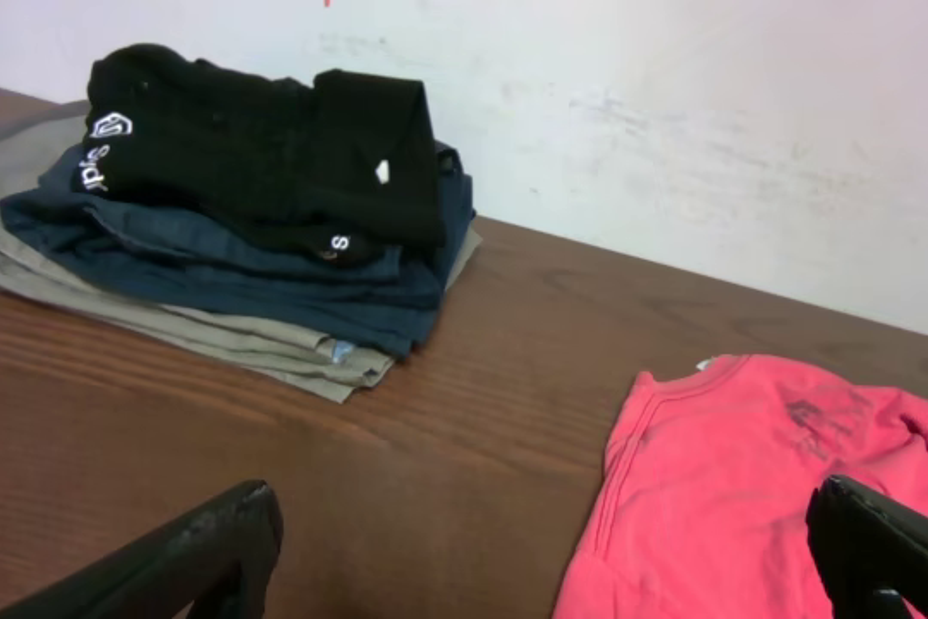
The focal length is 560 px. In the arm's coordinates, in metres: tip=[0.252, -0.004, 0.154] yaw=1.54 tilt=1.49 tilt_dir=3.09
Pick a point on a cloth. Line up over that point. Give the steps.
Cloth: at (299, 162)
Going straight down, the gripper lands: below the image
Offset right in the image ≈ -0.147 m
Offset up in the image ≈ 0.301 m
Image right, in the arm's axes = (cos(yaw), sin(yaw)) = (cos(1.54), sin(1.54)) = (0.031, 1.000)
Image up, in the arm's axes = (-sin(yaw), cos(yaw)) = (-1.000, 0.031)
Move = offset right * image right + offset up * image up = -0.147 * (0.031, 1.000) + 0.301 * (-1.000, 0.031) = (-0.306, -0.138) m
Goal = tip + move = (0.252, -0.004) + (-0.306, -0.138) = (-0.054, -0.142) m
Length of the move = sqrt((-0.306)^2 + (-0.138)^2) = 0.336 m
Already lined up (within 0.02 m)? 0.336 >= 0.02, so no
